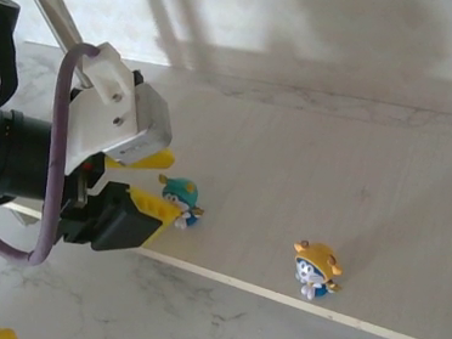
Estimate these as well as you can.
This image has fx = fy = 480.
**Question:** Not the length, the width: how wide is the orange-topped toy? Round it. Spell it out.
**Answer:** three centimetres

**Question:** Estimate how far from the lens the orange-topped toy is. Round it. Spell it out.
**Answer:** thirty-three centimetres

